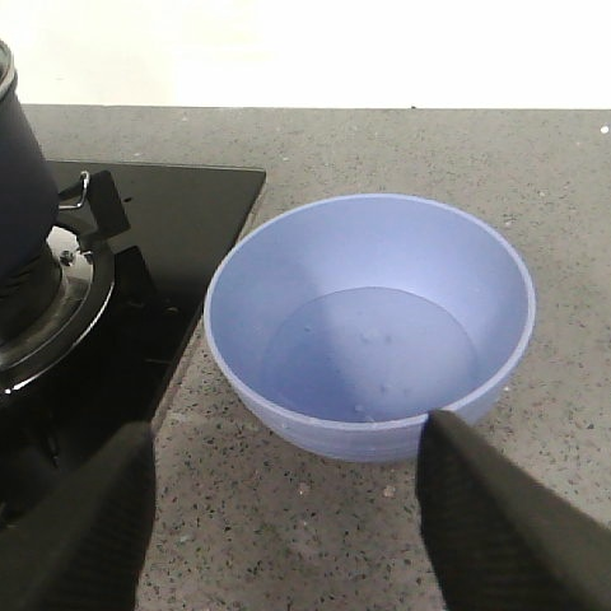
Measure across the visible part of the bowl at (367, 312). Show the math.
Actual size ≈ 14.3 cm
Edge pixels: (241, 398), (506, 241)
Apparent size = √((506 − 241)² + (398 − 241)²) = 308 px
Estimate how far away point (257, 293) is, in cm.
33.5
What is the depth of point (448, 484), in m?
0.098
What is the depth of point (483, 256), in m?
0.302
